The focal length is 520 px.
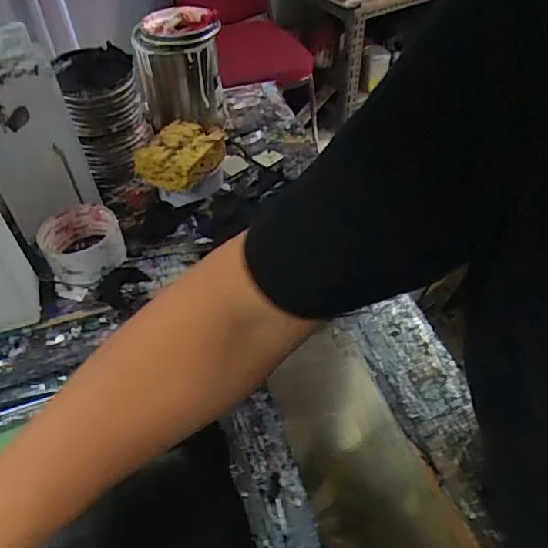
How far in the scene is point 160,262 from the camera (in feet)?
1.908

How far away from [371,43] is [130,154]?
5.453 feet

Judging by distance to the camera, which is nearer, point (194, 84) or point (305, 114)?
point (194, 84)

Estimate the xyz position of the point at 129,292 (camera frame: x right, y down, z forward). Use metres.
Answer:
(-0.152, 0.019, 0.557)

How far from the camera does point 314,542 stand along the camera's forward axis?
13.39 inches

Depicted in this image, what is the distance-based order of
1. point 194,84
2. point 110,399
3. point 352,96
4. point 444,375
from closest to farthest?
point 110,399
point 444,375
point 194,84
point 352,96

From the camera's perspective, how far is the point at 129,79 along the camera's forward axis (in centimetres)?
61.0

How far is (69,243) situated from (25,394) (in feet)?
0.680

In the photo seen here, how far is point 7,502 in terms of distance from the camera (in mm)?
295

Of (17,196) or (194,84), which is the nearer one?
(17,196)

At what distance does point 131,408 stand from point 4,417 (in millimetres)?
195

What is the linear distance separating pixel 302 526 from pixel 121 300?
0.308m

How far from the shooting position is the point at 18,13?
1.871m

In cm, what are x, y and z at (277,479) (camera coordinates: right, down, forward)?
(0.3, 14.5, 37.1)

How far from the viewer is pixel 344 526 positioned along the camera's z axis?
50.7 centimetres

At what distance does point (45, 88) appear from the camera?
50.6cm

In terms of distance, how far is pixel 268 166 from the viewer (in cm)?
72.1

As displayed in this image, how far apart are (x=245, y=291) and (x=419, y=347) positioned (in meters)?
0.256

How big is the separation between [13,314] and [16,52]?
253 millimetres

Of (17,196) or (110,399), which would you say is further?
(17,196)

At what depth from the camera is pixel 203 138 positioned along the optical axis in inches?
24.04

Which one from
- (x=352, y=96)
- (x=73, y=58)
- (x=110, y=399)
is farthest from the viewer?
(x=352, y=96)

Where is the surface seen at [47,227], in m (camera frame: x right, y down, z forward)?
(-0.248, -0.051, 0.577)
